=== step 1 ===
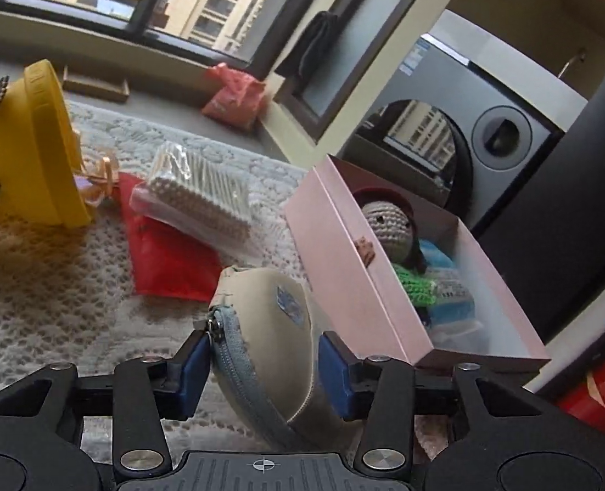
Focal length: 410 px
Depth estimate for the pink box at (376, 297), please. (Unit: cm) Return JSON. {"value_cm": 24.6}
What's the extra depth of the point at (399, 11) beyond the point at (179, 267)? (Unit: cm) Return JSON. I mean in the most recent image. {"value_cm": 115.9}
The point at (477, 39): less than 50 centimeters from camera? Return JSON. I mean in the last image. {"value": false}
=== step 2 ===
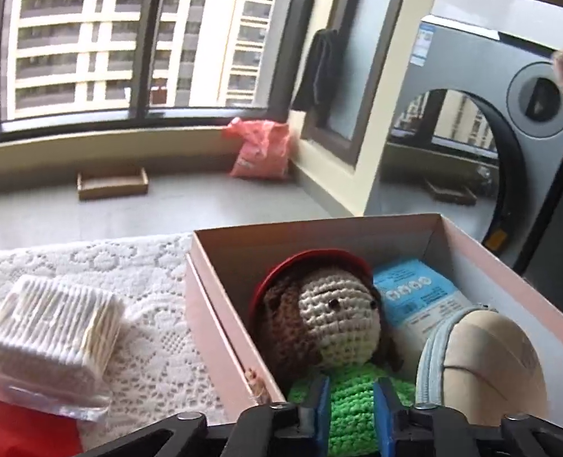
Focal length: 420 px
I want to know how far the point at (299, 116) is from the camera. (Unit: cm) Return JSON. {"value_cm": 191.3}
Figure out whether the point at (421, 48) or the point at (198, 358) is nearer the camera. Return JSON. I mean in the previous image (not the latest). {"value": "point at (198, 358)"}
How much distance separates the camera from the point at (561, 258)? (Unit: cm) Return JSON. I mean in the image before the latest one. {"value_cm": 89.5}
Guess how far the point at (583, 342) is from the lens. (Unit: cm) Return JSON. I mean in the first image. {"value_cm": 81.4}
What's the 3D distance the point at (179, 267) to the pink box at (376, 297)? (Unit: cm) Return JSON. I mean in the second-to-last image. {"value_cm": 11.9}
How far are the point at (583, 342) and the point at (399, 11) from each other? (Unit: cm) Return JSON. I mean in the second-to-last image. {"value_cm": 131.1}
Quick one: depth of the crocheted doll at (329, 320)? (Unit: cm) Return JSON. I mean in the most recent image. {"value_cm": 18.3}
